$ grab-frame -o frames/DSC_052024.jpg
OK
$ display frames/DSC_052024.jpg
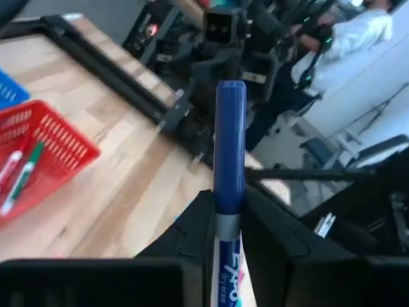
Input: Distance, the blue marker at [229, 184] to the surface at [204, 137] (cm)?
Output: They're about 51.7 cm apart.
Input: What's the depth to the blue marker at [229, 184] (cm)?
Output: The depth is 9.5 cm.
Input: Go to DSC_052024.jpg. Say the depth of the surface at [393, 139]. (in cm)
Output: 227.6 cm or so.
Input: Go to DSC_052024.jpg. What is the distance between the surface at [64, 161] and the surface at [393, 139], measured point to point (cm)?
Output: Looks like 259.0 cm.
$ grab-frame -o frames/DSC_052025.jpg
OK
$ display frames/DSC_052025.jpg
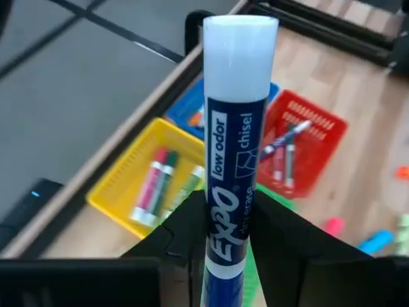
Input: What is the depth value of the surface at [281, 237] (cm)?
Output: Around 7.1 cm.
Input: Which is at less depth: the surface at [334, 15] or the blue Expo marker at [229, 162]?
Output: I'd say the blue Expo marker at [229, 162].
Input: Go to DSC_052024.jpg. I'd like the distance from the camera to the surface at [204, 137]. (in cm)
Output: It's roughly 61.0 cm from the lens.
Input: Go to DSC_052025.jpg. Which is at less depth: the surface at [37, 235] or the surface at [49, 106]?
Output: That would be the surface at [37, 235].
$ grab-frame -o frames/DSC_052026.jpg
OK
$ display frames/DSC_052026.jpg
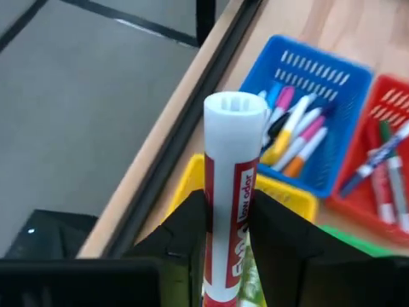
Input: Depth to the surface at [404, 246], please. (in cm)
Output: Around 26.5 cm.
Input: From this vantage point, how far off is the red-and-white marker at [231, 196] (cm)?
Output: Estimated at 9.1 cm.
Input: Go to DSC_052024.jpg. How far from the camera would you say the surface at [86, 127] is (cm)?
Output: Close to 47.5 cm.
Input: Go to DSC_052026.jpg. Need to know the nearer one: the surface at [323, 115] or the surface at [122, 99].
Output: The nearer one is the surface at [323, 115].
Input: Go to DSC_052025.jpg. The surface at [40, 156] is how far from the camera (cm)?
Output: It's roughly 136.5 cm from the lens.
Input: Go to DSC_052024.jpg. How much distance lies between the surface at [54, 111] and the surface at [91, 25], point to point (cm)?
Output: That's roughly 44.7 cm.
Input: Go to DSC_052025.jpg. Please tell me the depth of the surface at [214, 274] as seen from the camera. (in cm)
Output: Looks like 10.1 cm.
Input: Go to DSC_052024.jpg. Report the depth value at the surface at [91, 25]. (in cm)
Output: The depth is 71.2 cm.
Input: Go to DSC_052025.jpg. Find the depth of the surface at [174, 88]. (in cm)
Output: It's 49.4 cm away.
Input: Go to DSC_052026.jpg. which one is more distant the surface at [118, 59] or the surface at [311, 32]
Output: That would be the surface at [118, 59].
